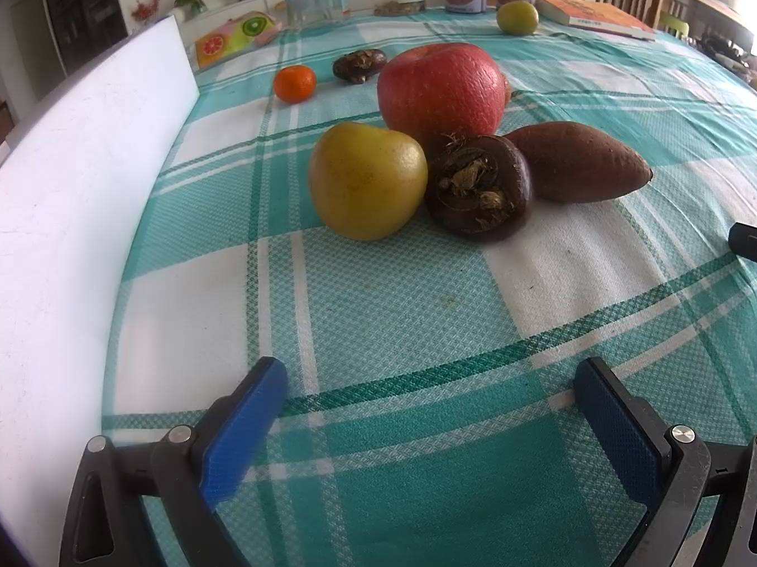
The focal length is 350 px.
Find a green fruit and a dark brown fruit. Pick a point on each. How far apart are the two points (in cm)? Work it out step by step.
Green fruit: at (518, 17), depth ~ 31.6 cm
Dark brown fruit: at (478, 195), depth ~ 12.8 cm
Difference across the image ~ 27.2 cm
Depth difference = 31.6 - 12.8 = 18.8 cm
Total distance = sqrt(difference across the image**2 + depth difference**2) = sqrt(27.2**2 + 18.8**2) = 33.1 cm
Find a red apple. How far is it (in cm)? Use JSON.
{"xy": [437, 92], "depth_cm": 13.8}
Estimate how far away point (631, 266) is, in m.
0.135
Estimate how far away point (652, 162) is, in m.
0.187
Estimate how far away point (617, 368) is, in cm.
10.7
